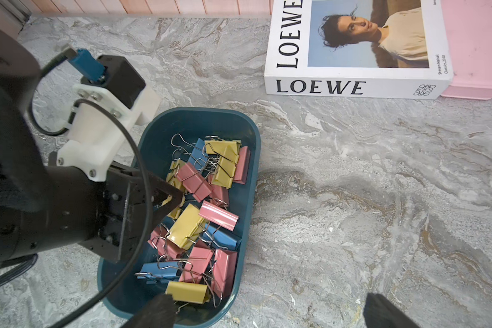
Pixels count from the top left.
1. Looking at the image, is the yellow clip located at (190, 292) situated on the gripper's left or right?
left
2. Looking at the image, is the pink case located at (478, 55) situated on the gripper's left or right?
right
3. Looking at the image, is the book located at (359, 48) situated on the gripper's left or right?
right
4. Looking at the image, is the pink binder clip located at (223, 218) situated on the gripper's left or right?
left
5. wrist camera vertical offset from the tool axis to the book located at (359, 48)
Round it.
up: 12 cm
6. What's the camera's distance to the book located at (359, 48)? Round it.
around 33 cm
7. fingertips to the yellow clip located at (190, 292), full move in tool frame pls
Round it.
left: 10 cm; down: 14 cm; forward: 11 cm
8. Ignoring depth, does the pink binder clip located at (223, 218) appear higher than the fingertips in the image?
yes
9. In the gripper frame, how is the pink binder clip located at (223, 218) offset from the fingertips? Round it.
left: 6 cm; down: 7 cm; forward: 16 cm
